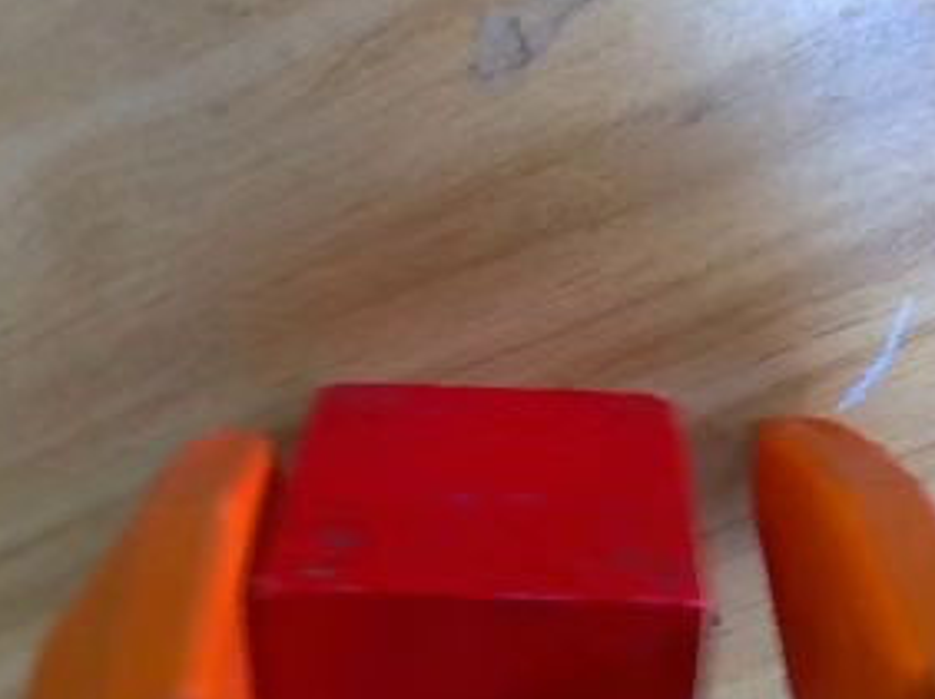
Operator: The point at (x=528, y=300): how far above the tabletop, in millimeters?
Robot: 0 millimeters
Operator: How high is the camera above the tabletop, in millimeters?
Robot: 133 millimeters
